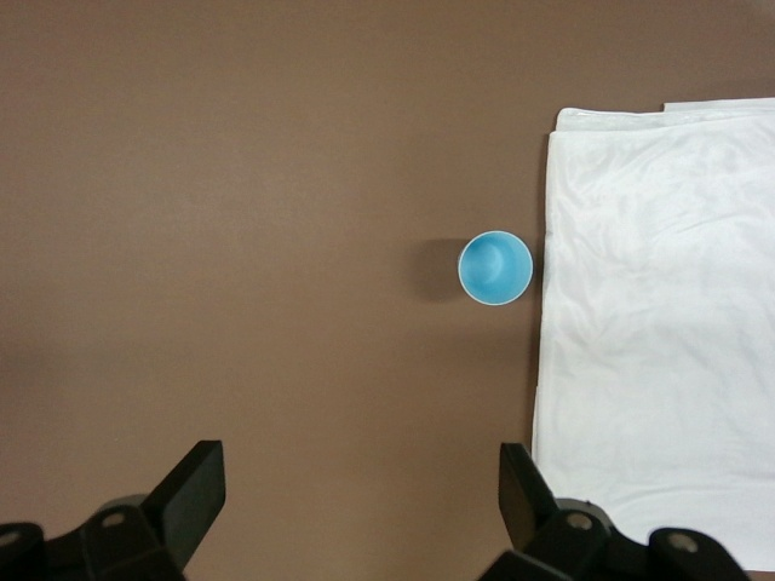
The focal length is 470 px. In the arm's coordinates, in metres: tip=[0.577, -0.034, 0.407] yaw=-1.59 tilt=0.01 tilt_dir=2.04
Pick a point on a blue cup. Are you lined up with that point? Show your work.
Blue cup: at (497, 260)
Going straight down, the gripper lands at: (385, 315)
Gap right in the image: about 0.133 m
Gap up in the image: about 0.065 m
Image right, in the arm's axes = (cos(yaw), sin(yaw)) = (cos(-1.59), sin(-1.59)) = (-0.019, -1.000)
Image up, in the arm's axes = (-sin(yaw), cos(yaw)) = (1.000, -0.019)
Move = gap right * image right + gap up * image up = 0.133 * (-0.019, -1.000) + 0.065 * (1.000, -0.019) = (0.062, -0.134) m
Goal = tip + move = (0.577, -0.034) + (0.062, -0.134) = (0.639, -0.168) m
Distance to move = sqrt(0.062^2 + (-0.134)^2) = 0.148 m
Lined up (within 0.02 m)? 0.148 >= 0.02, so no
